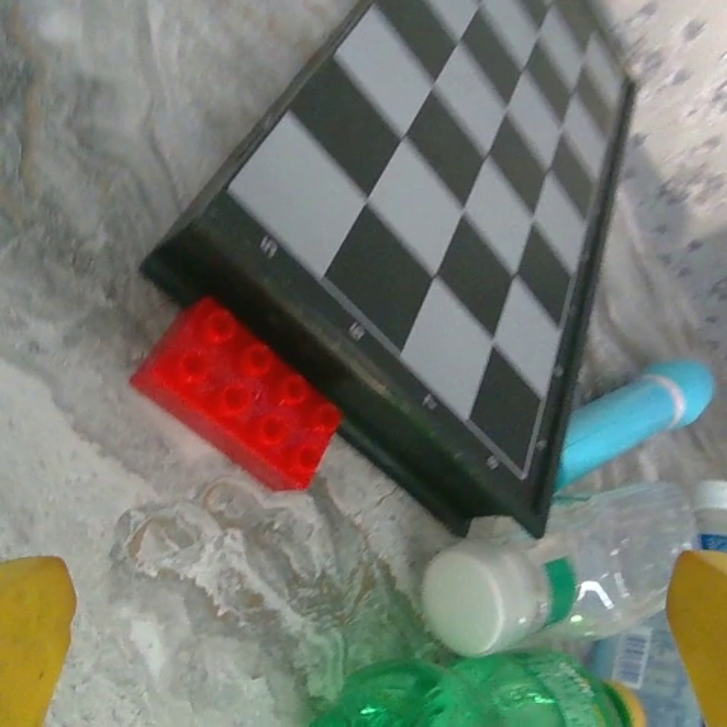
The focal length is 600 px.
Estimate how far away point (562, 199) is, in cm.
31.2
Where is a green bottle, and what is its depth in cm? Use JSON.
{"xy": [527, 688], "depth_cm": 20.2}
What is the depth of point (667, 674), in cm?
28.3
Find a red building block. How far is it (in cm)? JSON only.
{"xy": [211, 374], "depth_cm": 17.8}
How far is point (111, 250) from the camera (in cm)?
18.7
